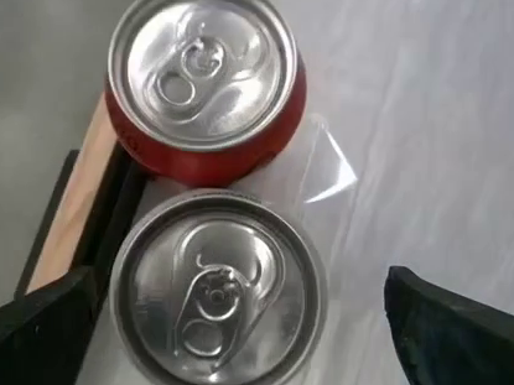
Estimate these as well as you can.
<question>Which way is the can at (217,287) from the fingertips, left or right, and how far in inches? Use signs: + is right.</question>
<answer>-0.3</answer>
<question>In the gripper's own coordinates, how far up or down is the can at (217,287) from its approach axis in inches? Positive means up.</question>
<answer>+0.2</answer>
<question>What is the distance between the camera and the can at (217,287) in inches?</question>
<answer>4.0</answer>
